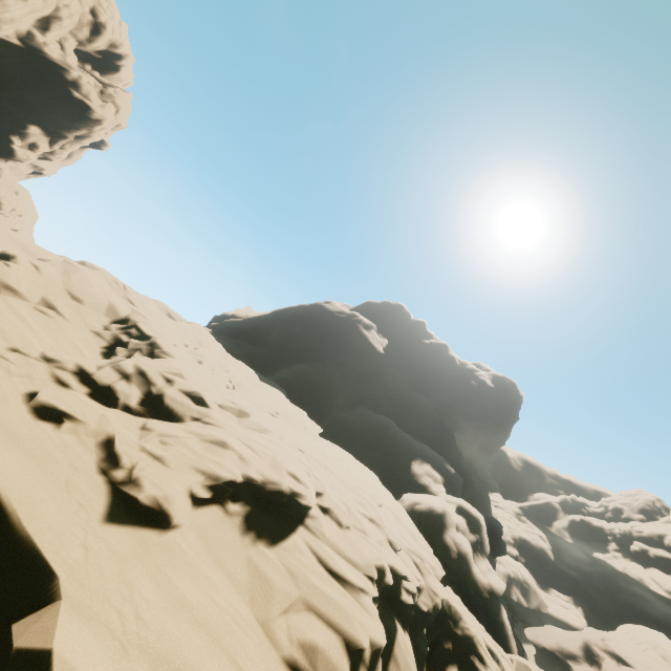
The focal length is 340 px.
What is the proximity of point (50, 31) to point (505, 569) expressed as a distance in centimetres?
8832

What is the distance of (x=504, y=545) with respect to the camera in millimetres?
37812

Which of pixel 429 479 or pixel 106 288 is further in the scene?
pixel 429 479

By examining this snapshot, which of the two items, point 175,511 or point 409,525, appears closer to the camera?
point 175,511

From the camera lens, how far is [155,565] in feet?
20.9

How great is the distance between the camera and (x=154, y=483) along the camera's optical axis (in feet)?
25.0

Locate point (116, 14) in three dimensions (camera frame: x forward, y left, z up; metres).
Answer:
(45.78, 29.83, 43.85)

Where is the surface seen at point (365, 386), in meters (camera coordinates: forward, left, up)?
(46.56, -4.15, -7.06)

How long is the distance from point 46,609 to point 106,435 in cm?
451

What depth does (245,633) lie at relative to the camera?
6.39m

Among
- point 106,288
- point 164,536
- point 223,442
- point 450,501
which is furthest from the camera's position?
point 450,501

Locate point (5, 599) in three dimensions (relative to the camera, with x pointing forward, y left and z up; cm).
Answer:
(471, 463, -370)

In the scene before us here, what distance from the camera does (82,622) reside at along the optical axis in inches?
187

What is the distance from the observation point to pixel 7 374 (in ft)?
26.7

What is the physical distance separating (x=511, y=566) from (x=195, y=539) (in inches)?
2137

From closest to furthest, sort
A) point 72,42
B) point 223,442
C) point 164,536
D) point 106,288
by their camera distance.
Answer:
point 164,536 < point 223,442 < point 106,288 < point 72,42

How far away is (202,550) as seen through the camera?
7.38 m

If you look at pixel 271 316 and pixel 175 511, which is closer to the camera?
pixel 175 511

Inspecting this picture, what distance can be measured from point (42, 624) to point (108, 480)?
3284mm

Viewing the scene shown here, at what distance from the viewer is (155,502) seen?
7.28m

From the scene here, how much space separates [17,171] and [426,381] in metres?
82.2

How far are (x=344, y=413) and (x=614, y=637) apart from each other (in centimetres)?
3136

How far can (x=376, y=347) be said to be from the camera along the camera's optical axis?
156 feet
